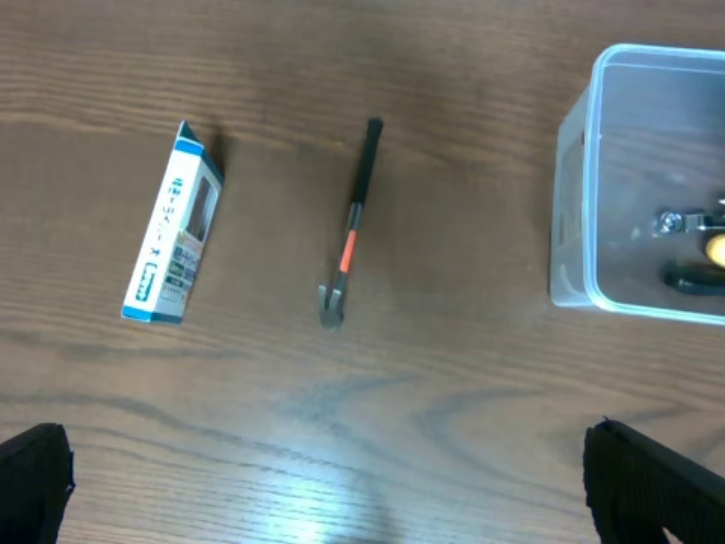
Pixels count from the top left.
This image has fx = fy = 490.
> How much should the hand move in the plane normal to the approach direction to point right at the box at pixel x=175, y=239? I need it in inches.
4.6 inches to the left, 2.4 inches down
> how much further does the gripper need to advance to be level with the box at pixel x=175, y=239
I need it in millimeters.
approx. 253 millimeters
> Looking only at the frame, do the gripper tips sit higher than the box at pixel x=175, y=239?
no
